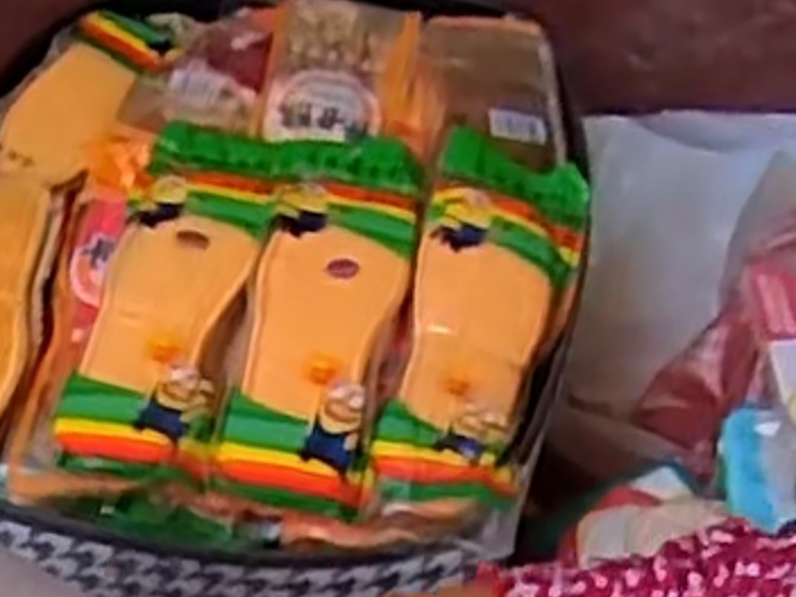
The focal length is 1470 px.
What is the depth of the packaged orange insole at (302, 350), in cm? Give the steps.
Opposite edges: (365, 139), (276, 508)
Real size ≈ 18.7 cm
Size in pixels = √((365 - 276)² + (508 - 139)²) = 380 px
Depth = focal length × real size / size in pixels = 1470 × 18.7 / 380 = 72.3 cm
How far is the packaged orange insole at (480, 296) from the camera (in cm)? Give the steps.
Opposite edges: (489, 135), (403, 512)
Real size ≈ 19.4 cm
Size in pixels = √((489 - 403)² + (512 - 135)²) = 387 px
Depth = focal length × real size / size in pixels = 1470 × 19.4 / 387 = 73.7 cm
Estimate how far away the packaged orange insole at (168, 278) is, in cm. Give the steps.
Opposite edges: (219, 129), (117, 473)
Real size ≈ 17.9 cm
Size in pixels = √((219 - 117)² + (473 - 129)²) = 359 px
Depth = focal length × real size / size in pixels = 1470 × 17.9 / 359 = 73.3 cm
